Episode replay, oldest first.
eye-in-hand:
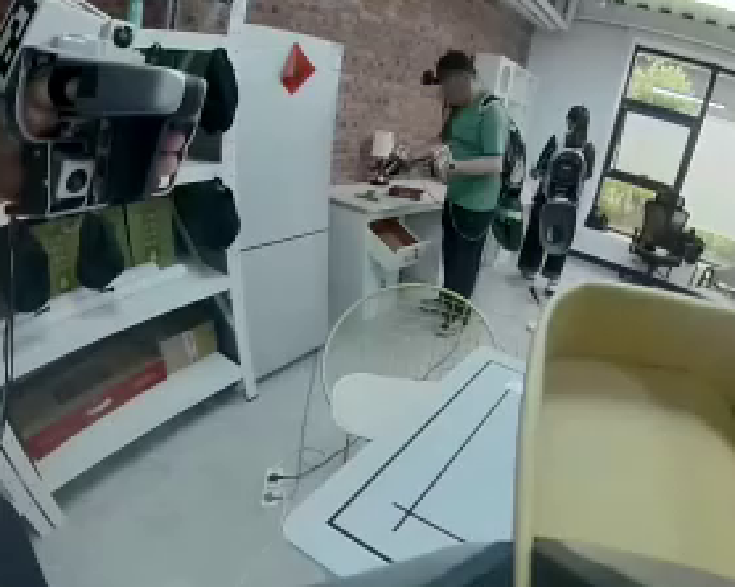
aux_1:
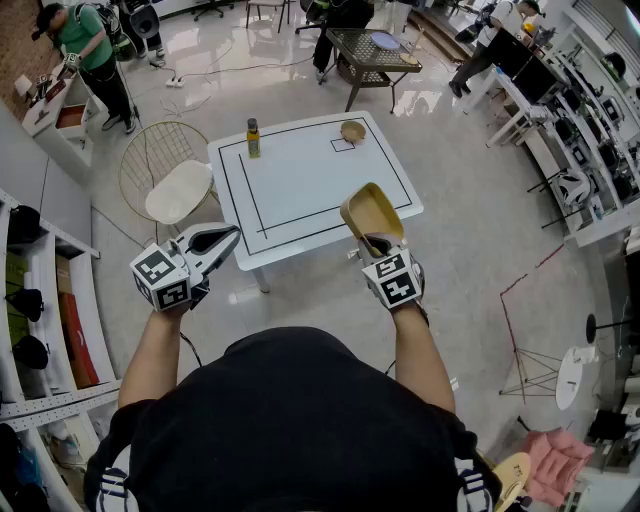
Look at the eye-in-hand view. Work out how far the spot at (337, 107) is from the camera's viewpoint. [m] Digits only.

2.57

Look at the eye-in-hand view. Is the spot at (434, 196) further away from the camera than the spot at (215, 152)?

Yep.

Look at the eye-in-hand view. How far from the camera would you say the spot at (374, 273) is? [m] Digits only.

2.50

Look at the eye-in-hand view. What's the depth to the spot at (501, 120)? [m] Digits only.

1.88

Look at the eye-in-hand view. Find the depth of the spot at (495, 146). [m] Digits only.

1.87

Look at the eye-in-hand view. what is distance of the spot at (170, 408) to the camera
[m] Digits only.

1.61

